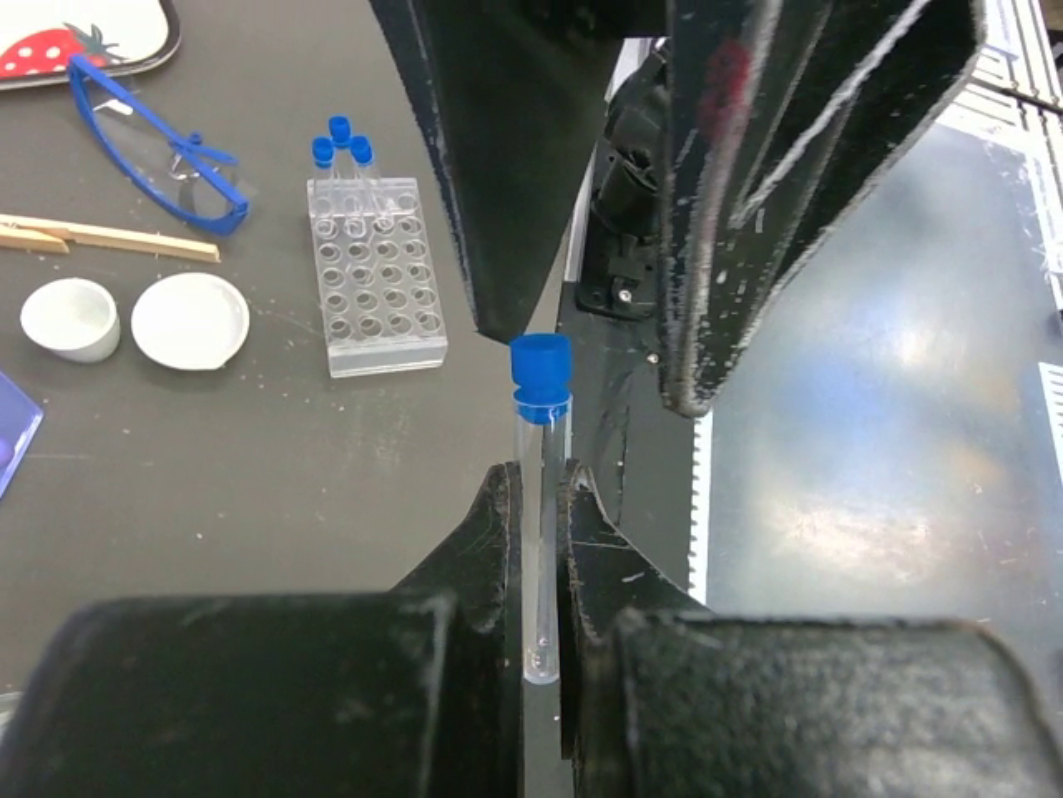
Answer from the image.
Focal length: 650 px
Check the length of the blue cap located at x=540, y=374. Report lengths in metres.
0.02

Report the depth value at the blue cap located at x=540, y=374. Report lengths in metres.
0.13

